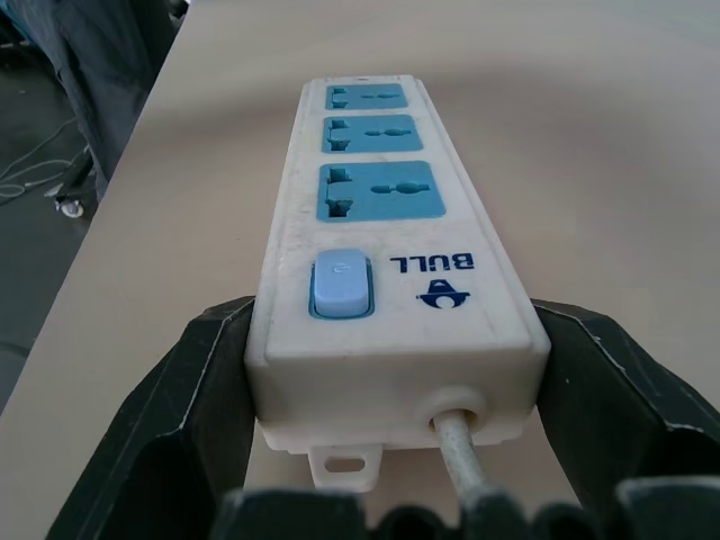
Prompt: Camera-to-spot at pixel (318, 371) range? (Unit: cm) Just the number.
Response: 7.8

Prompt: Which is farther from the spot the photo was taken from, the spot at pixel (336, 345) or the spot at pixel (312, 104)?
Response: spot at pixel (312, 104)

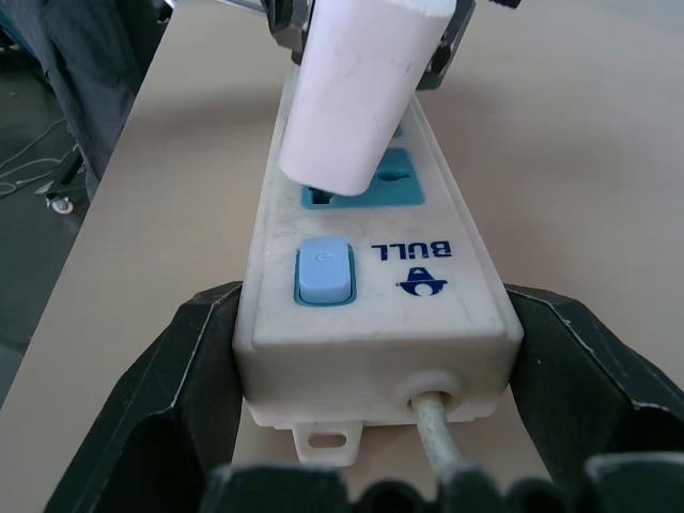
Prompt: Camera-to-spot at pixel (237, 330) range? (Unit: cm) Just the number.
Response: 8.2

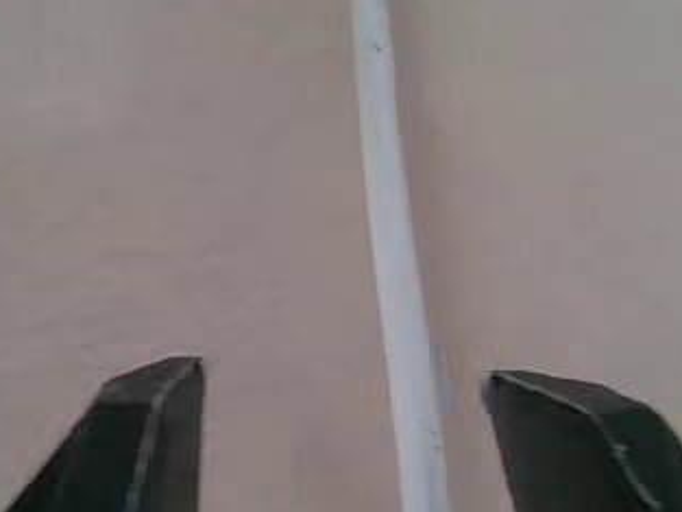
Prompt: Camera-to-spot at pixel (502, 253) range? (Unit: cm) Just the number.
Response: 16.3

